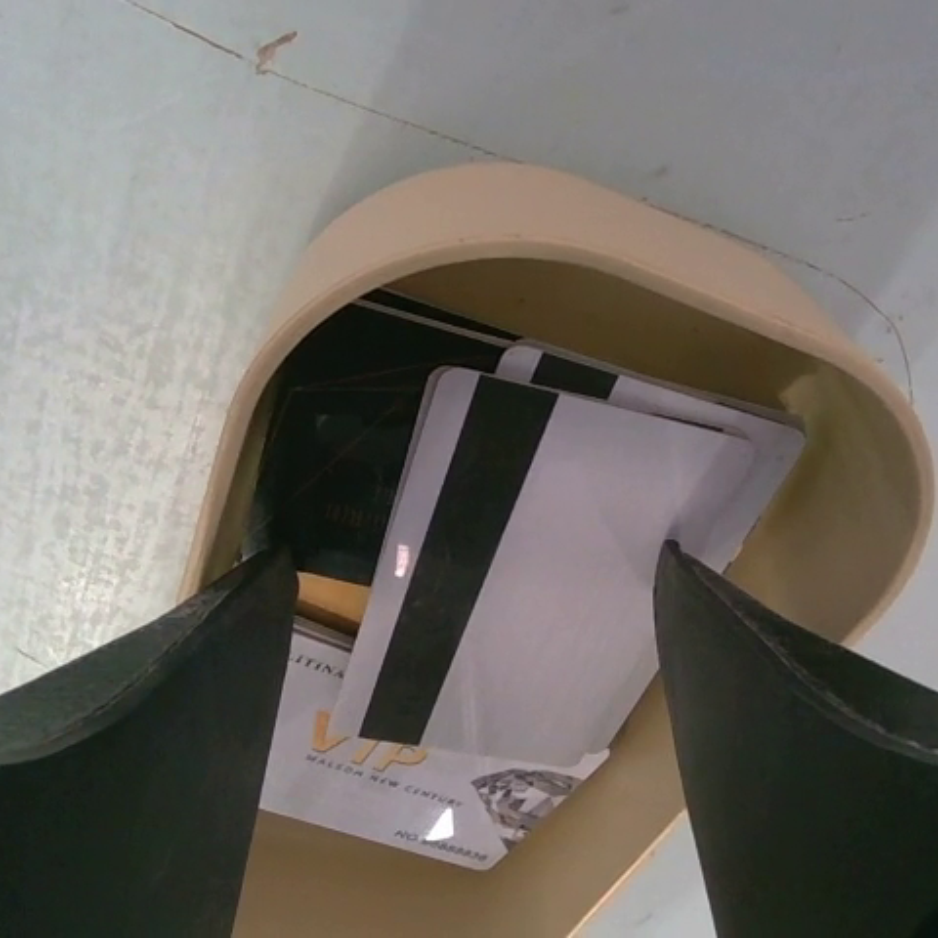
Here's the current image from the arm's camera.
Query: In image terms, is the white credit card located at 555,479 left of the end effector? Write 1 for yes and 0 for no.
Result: 0
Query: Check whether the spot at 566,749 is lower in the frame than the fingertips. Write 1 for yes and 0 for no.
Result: 1
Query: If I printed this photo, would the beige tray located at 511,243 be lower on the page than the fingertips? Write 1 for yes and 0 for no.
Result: 0
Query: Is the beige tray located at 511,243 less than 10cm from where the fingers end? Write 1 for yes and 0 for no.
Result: 1
